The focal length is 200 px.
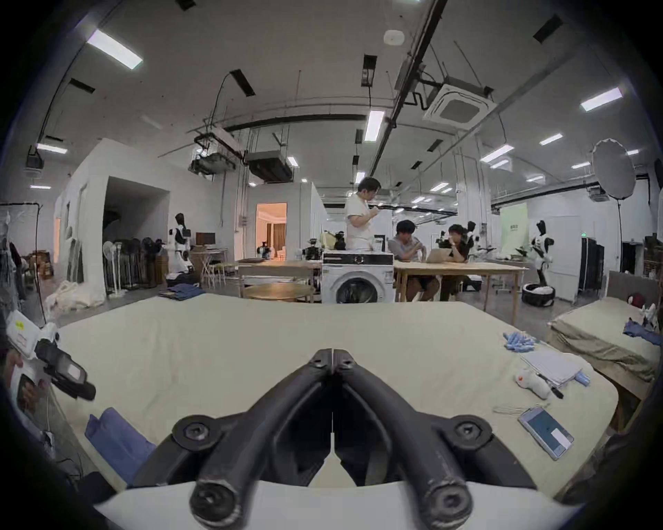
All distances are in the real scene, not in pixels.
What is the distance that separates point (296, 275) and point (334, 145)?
7736 millimetres

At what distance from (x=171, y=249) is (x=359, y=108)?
6.24 metres

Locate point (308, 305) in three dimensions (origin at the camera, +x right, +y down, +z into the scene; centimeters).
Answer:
(-13.1, 23.1, 111.2)

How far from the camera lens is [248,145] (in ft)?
17.73

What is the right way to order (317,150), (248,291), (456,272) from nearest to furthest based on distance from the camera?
(456,272) < (248,291) < (317,150)

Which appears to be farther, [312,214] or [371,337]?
[312,214]

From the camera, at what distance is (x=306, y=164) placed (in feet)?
28.62

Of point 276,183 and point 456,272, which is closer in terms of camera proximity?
point 456,272

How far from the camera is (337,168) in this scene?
876.6cm

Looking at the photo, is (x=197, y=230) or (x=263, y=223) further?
(x=263, y=223)

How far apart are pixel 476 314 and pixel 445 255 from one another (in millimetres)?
1281

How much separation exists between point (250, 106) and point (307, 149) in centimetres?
359.4

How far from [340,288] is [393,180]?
9.02 metres

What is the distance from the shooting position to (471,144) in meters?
5.10

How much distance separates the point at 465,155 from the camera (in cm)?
522.3

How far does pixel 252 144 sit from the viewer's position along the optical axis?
5.77m

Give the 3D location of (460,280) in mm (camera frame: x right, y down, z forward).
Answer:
(1751, 202, 2292)

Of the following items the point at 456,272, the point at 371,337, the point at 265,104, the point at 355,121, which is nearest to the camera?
the point at 371,337

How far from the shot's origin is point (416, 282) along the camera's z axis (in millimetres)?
2213

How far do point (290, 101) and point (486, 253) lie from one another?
668.3 centimetres

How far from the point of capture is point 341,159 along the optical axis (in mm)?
8582

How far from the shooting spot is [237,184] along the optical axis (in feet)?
18.64

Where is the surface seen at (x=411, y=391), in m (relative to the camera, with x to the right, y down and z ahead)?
(0.188, 0.296, 0.372)
